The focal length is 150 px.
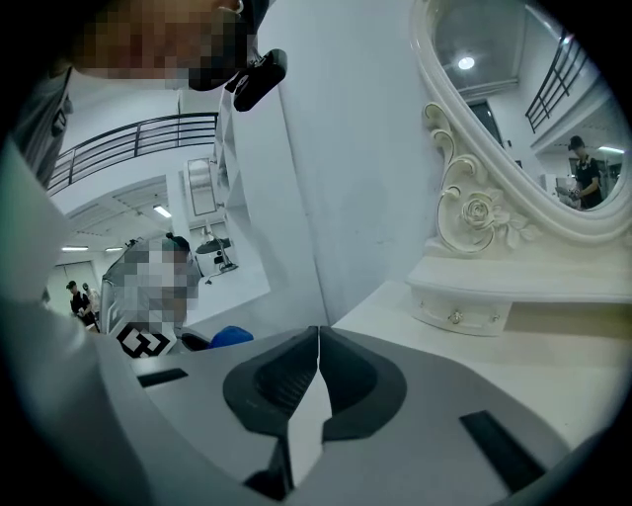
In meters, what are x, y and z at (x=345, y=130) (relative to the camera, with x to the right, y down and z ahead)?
(0.084, -0.399, 0.398)

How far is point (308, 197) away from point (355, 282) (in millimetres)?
410

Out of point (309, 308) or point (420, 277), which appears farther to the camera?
point (309, 308)

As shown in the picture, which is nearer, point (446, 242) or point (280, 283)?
point (446, 242)

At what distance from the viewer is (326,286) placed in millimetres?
719

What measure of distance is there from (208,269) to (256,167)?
152.3 cm

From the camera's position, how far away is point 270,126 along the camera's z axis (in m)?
0.543

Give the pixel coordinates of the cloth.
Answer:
(232, 336)

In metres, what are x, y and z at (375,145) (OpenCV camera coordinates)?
(0.158, -0.304, 0.348)

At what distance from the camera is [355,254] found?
20.79 inches

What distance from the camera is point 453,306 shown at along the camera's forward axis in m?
0.184

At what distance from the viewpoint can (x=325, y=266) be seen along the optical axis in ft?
2.225

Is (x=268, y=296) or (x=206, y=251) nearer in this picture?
(x=268, y=296)

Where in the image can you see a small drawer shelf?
(460, 310)

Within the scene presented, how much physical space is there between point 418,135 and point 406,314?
0.412 m

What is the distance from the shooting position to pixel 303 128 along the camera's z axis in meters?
0.525

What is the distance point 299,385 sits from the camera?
0.256 feet

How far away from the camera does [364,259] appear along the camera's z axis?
19.71 inches

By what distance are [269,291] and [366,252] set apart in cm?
41.6
